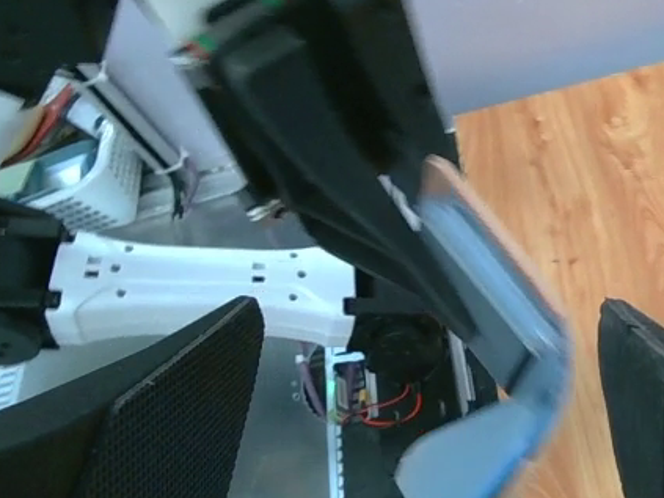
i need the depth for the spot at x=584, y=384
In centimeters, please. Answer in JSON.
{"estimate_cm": 52.9}
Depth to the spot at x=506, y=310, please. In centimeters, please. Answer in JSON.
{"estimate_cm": 18.9}
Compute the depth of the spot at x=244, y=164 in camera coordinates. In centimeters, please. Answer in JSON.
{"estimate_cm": 24.0}
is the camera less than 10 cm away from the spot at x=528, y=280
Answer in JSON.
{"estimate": false}
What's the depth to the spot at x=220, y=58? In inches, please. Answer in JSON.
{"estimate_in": 7.6}
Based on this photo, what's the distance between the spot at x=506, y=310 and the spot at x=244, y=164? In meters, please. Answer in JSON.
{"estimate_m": 0.105}
